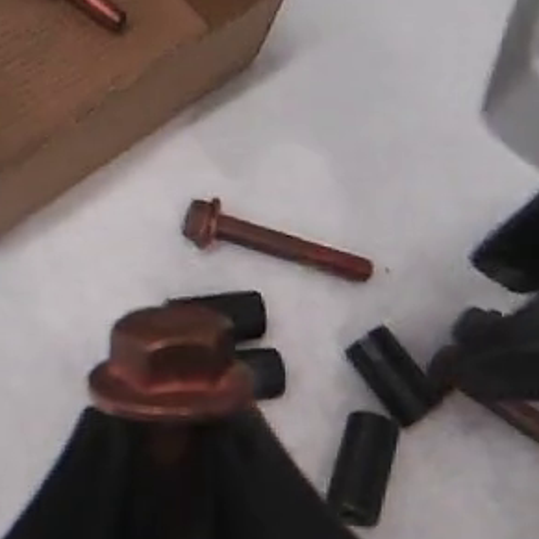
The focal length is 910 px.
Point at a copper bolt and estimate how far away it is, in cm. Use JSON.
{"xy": [208, 226], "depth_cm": 31.6}
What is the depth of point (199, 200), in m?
0.319
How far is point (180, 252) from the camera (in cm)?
32.4
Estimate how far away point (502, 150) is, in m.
0.370
